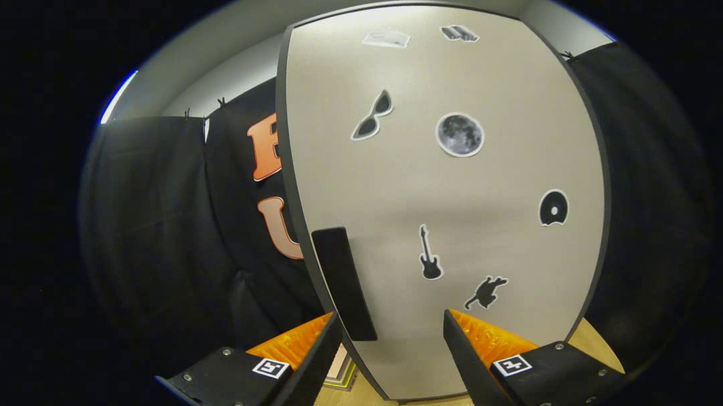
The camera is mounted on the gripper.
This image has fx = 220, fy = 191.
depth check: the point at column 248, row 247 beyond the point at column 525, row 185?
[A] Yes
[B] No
A

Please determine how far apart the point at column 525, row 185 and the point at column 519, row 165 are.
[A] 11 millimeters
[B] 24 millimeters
B

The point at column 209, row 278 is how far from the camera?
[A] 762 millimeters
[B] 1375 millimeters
A

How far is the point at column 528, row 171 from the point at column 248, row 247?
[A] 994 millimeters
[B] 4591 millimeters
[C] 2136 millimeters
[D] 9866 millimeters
A

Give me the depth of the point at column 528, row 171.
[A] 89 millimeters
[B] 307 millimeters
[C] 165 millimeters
C

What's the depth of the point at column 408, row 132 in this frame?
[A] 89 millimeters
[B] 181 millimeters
B

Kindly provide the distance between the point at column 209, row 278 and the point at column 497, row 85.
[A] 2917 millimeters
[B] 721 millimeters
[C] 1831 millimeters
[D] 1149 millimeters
D

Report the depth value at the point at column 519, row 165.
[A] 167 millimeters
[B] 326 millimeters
A

